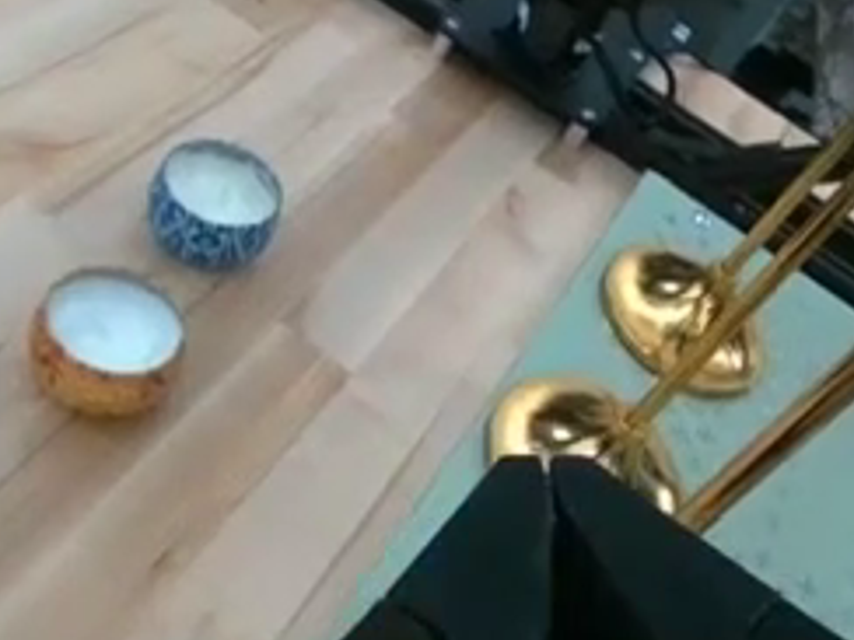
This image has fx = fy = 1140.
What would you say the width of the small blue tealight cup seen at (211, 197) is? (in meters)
0.062 m wide.
